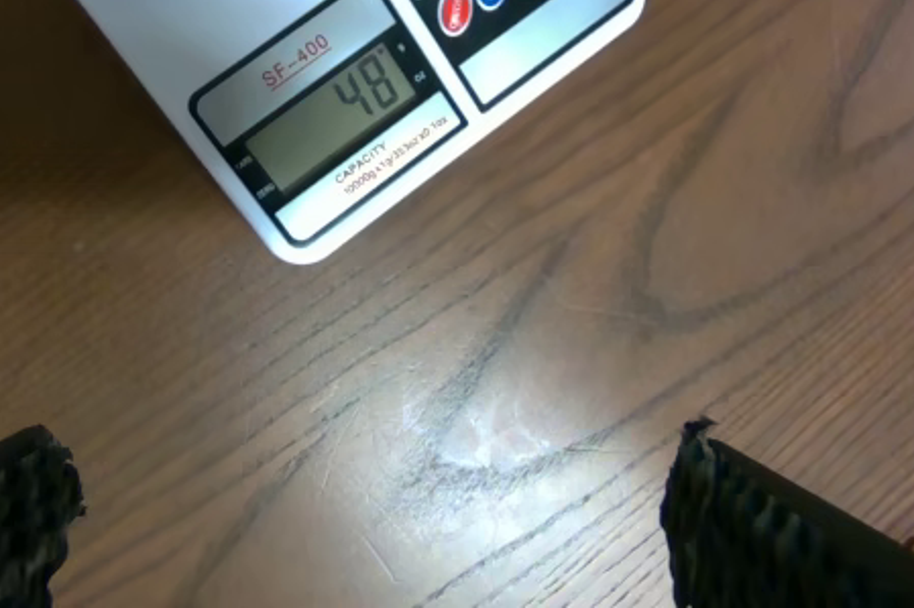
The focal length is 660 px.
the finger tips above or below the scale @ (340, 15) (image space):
below
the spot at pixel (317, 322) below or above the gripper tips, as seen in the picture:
above
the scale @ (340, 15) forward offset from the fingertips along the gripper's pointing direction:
13.5 cm
